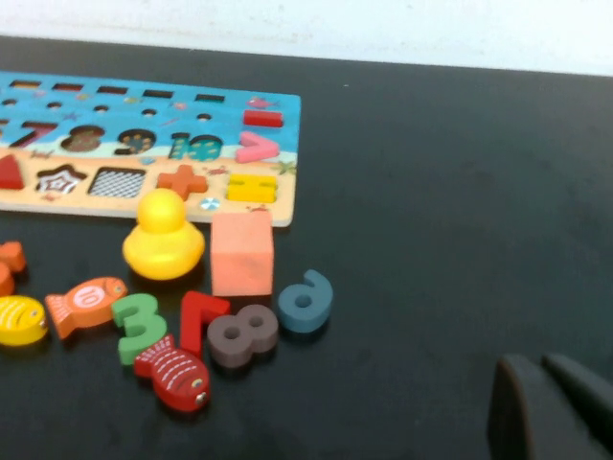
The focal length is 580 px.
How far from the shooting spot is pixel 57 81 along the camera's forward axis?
0.504 metres

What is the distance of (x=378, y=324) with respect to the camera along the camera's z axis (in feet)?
1.076

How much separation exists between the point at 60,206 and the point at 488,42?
0.474 metres

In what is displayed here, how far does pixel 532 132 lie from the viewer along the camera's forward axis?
1.649 ft

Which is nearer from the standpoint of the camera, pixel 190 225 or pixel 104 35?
pixel 190 225

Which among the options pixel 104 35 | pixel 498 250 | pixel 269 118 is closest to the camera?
pixel 498 250

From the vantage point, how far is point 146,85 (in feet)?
1.673

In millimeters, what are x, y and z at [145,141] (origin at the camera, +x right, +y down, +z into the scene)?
(-119, -74, 449)

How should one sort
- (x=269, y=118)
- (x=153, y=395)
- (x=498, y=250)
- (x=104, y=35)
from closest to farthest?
(x=153, y=395)
(x=498, y=250)
(x=269, y=118)
(x=104, y=35)

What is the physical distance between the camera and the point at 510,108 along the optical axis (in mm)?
533

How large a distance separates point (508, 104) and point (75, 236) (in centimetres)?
39.4

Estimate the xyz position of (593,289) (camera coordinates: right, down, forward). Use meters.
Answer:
(0.183, 0.033, 0.363)

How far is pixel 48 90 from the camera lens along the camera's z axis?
19.39 inches

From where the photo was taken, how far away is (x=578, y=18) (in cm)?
61.7

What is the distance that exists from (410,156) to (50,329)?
29.0 centimetres

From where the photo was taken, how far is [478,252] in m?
0.381

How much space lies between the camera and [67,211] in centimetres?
38.2

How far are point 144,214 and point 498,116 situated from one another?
0.340 m

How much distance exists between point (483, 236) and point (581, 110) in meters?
0.233

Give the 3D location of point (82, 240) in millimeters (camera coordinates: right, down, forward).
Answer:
(-135, 2, 363)

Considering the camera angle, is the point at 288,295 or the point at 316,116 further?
the point at 316,116

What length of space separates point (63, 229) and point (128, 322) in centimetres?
10.2
